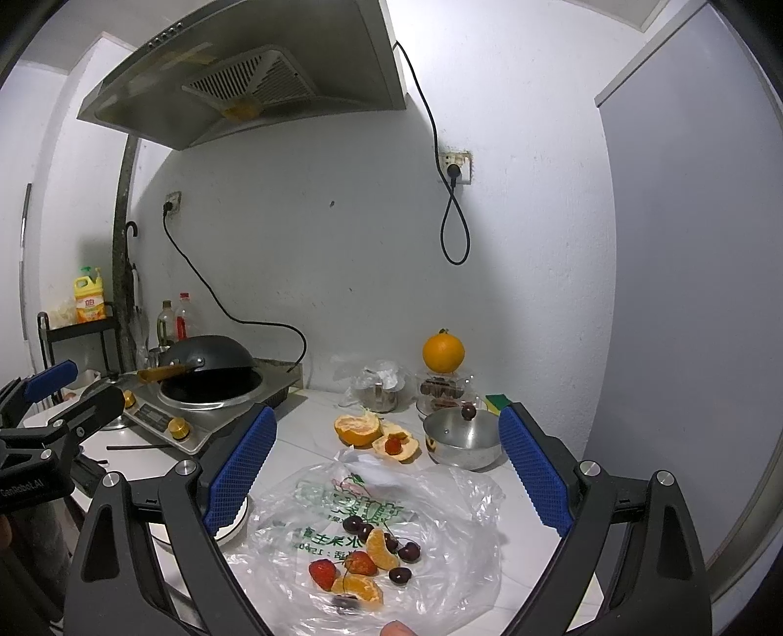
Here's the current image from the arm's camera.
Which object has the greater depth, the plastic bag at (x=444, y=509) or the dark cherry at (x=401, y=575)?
The farther one is the plastic bag.
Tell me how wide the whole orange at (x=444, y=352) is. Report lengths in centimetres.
9.1 centimeters
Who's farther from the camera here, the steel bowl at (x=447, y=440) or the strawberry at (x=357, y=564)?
The steel bowl, it's more distant.
